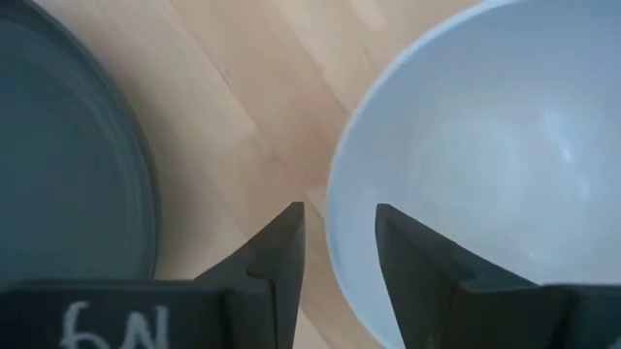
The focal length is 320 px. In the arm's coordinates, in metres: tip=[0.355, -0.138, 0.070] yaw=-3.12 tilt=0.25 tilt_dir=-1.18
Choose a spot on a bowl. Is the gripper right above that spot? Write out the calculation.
Bowl: pixel (479, 145)
Where the gripper would land: (340, 189)
Offset right in the picture ~ 0.075 m
Offset up in the picture ~ 0.026 m
Picture right, in the arm's axes = (cos(yaw), sin(yaw)) = (cos(-3.12), sin(-3.12)) = (-1.000, -0.022)
Picture up, in the arm's axes = (-sin(yaw), cos(yaw)) = (0.022, -1.000)
Move = offset right * picture right + offset up * picture up = 0.075 * (-1.000, -0.022) + 0.026 * (0.022, -1.000) = (-0.074, -0.028) m
Target = tip + move = (0.355, -0.138) + (-0.074, -0.028) = (0.281, -0.166) m
Length of the move = sqrt((-0.074)**2 + (-0.028)**2) = 0.079 m
Lined up (within 0.02 m)? 0.079 >= 0.02, so no
